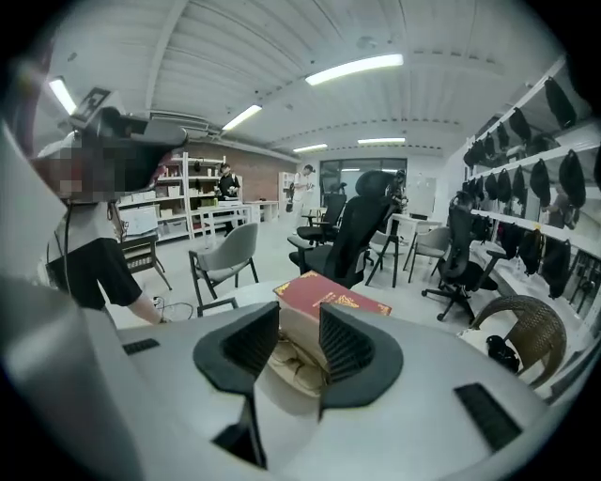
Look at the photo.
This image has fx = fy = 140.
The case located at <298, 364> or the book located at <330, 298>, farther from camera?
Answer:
the book
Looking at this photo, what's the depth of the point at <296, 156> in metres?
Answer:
~5.48 meters
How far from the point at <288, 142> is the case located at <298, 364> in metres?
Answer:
~5.08 meters
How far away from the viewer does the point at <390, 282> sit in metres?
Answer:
~1.55 meters
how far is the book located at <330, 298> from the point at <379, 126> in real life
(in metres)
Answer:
~3.95 meters
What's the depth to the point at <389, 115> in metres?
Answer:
~2.16 meters
